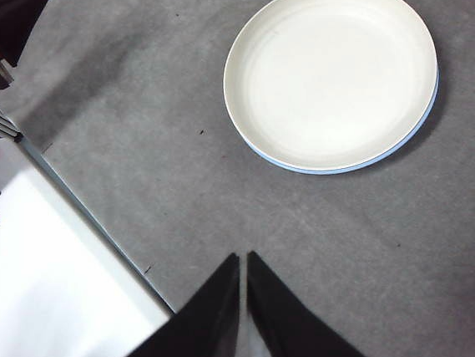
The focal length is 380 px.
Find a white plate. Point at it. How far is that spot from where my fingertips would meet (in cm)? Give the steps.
Where the fingertips would meet: pixel (244, 264), depth ≈ 12.3 cm
White plate: pixel (331, 74), depth ≈ 39.0 cm
Ahead = object depth - fingertip depth = 39.0 - 12.3 = 26.7 cm
Right of the fingertips ≈ 9.3 cm
Down from the fingertips ≈ -13.3 cm
Distance = √(ahead² + right² + down²) = √(26.7² + 9.3² + (-13.3)²) = 31.2 cm
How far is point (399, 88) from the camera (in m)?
0.360
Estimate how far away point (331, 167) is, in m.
0.340
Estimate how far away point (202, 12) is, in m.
0.481
